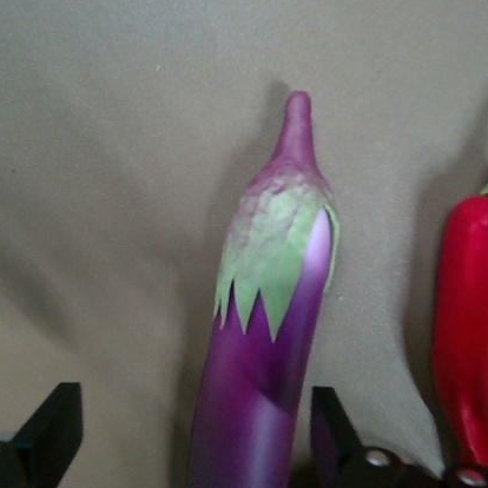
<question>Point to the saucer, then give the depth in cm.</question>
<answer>The camera can't see the saucer from here.</answer>
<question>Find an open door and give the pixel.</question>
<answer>I don't see an open door.</answer>
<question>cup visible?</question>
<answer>Nope</answer>
<question>Where in the image do you see an eggplant, and how far from the camera (in cm)?</question>
<answer>(257,395), 14 centimeters</answer>
